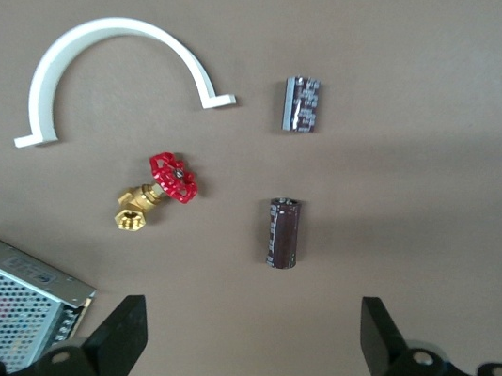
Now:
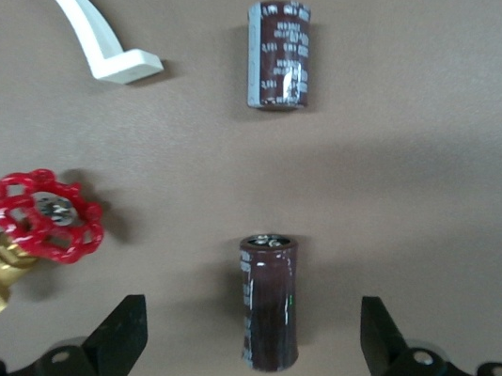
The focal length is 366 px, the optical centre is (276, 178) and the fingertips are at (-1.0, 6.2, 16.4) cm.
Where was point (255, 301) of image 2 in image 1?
[276, 232]
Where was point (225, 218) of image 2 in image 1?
[261, 187]
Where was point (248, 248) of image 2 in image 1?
[275, 204]
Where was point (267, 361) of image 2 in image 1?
[281, 263]
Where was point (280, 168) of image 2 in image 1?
[295, 162]
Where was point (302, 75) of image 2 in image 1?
[312, 116]
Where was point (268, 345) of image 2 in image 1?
[282, 255]
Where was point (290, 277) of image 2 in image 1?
[296, 222]
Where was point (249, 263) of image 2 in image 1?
[276, 211]
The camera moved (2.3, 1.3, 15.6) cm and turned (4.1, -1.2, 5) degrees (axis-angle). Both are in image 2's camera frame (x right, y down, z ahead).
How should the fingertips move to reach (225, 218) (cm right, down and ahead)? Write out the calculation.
Match in image 1: (261, 187)
Lens distortion: small
Corrected for the turn = (261, 187) rotated by (-4.1, 1.2, -5) degrees = (271, 214)
Disparity in x = 271 − 225 = 46 px
Pixels from centre = 271 − 276 = -5 px
Depth = (focal length × move right − pixels from centre × move ahead) ÷ disparity = (366 × 2.3 − (-5) × 15.6) ÷ 46 = (841.8 − (-78)) ÷ 46 = 919.8 ÷ 46 = 20.0 cm
Right of the camera = (x − centre x) × depth ÷ focal length = (225 − 276) × 20.0 ÷ 366 = -2.8 cm
Down from the camera = (y − centre y) × depth ÷ focal length = (218 − 178) × 20.0 ÷ 366 = 2.2 cm
Offset = (right, down, depth) − fingertips = (-2.8, 2.2, 20.0) − (-1.0, 6.2, 16.4) = (-1.8, -4.0, 3.6) cm
Between the fingers? no
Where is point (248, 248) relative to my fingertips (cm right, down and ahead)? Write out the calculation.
Match in image 1: (275, 204)
Lens distortion: small
Corrected for the turn = (275, 204) rotated by (-4.1, 1.2, -5) degrees = (286, 230)
Disparity in x = 286 − 248 = 38 px
Pixels from centre = 286 − 276 = 10 px
Depth = (focal length × move right − pixels from centre × move ahead) ÷ disparity = (366 × 2.3 − 10 × 15.6) ÷ 38 = (841.8 − 156) ÷ 38 = 685.8 ÷ 38 = 18.0 cm
Right of the camera = (x − centre x) × depth ÷ focal length = (248 − 276) × 18.0 ÷ 366 = -1.4 cm
Down from the camera = (y − centre y) × depth ÷ focal length = (248 − 178) × 18.0 ÷ 366 = 3.4 cm
Offset = (right, down, depth) − fingertips = (-1.4, 3.4, 18.0) − (-1.0, 6.2, 16.4) = (-0.4, -2.8, 1.6) cm
Between the fingers? no
